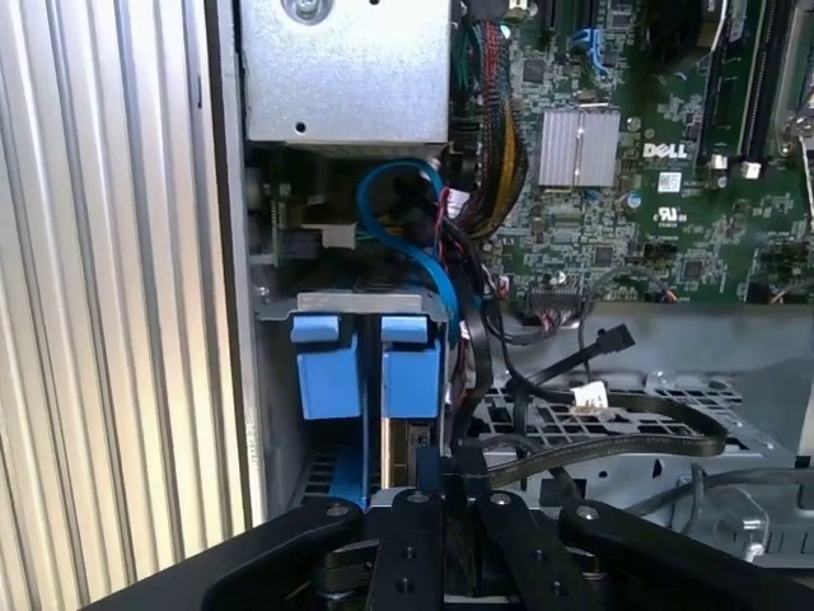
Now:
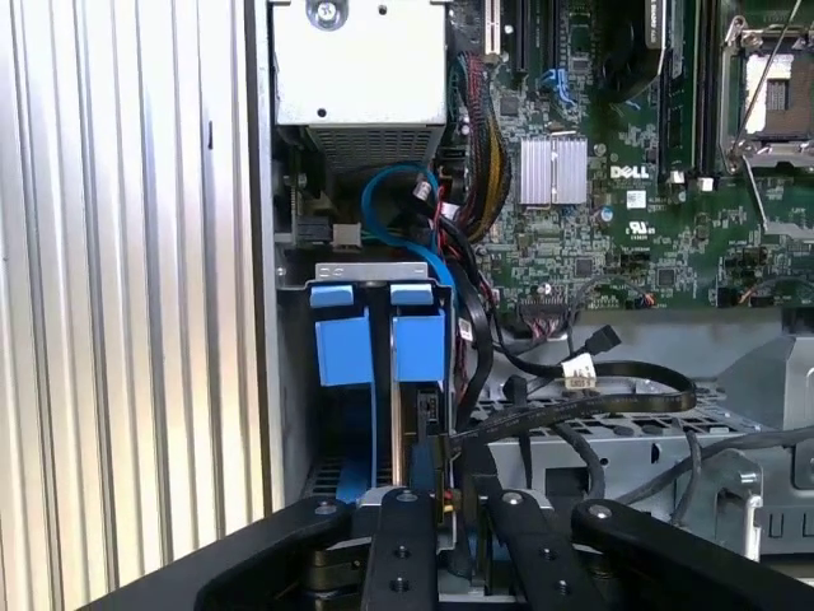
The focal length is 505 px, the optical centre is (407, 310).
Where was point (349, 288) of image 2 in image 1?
[334, 320]
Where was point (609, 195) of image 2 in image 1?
[640, 176]
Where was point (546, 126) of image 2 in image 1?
[574, 95]
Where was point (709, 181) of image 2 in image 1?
[755, 167]
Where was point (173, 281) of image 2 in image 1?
[165, 255]
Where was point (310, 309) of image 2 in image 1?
[291, 343]
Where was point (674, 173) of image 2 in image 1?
[716, 157]
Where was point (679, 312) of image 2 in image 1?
[703, 305]
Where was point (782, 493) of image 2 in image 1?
[786, 514]
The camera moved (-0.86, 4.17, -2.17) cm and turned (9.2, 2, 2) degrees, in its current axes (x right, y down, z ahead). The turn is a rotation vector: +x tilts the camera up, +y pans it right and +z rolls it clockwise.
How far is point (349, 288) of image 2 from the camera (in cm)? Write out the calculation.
Match in image 1: (334, 320)
Lens distortion: small
With the camera's turn undone = (334, 320) rotated by (-9.2, -2, -2) degrees = (316, 405)
Parallax in y = 405 - 288 = 117 px
Pixels from centre = 405 - 310 = 95 px
Depth = (focal length * move down - pixels from centre * move ahead) / parallax = (505 * 4.17 - 95 * (-2.17)) / 117 = (2105.85 - (-206.15)) / 117 = 2312 / 117 = 19.8 cm
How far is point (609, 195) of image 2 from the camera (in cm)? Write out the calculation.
Match in image 1: (640, 176)
Lens distortion: small
With the camera's turn undone = (640, 176) rotated by (-9.2, -2, -2) degrees = (609, 254)
Parallax in y = 254 - 195 = 59 px
Pixels from centre = 254 - 310 = -56 px
Depth = (focal length * move down - pixels from centre * move ahead) / parallax = (505 * 4.17 - (-56) * (-2.17)) / 59 = (2105.85 - 121.52) / 59 = 1984.33 / 59 = 33.6 cm
